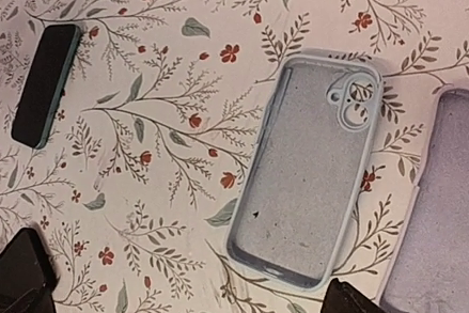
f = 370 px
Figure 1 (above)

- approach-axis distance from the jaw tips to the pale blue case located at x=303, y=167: 5.2 inches
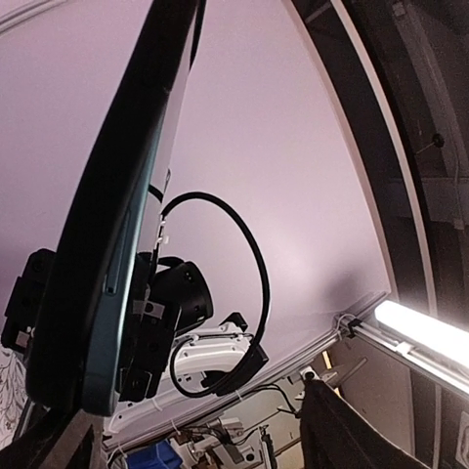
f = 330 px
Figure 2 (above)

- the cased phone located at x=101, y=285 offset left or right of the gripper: left by 0.8 inches
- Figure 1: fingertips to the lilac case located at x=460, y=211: 7.2 inches
